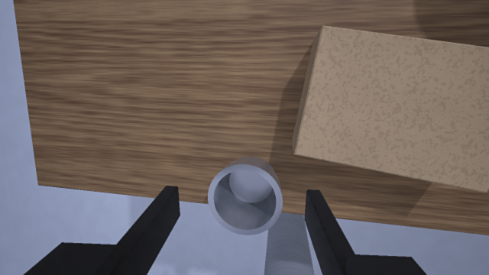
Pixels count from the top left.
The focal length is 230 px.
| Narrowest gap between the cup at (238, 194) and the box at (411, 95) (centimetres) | 2 centimetres |
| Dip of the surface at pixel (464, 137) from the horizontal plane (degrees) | 0 deg |
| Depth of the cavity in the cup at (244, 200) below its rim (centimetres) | 3 centimetres |
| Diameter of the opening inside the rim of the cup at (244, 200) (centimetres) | 4 centimetres |
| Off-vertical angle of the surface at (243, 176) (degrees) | 90 deg |
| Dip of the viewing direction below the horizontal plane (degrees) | 76 deg |
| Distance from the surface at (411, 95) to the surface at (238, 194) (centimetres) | 12 centimetres |
